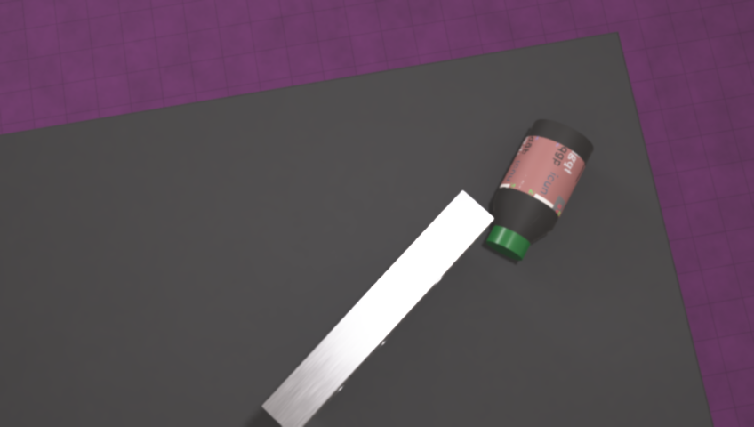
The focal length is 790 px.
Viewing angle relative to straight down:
10°
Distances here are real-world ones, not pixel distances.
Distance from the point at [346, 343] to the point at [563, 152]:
9.2 inches
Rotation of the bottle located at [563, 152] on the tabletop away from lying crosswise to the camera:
61°
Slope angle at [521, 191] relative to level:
25°
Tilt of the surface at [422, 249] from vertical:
90°
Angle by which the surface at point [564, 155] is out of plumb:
78°
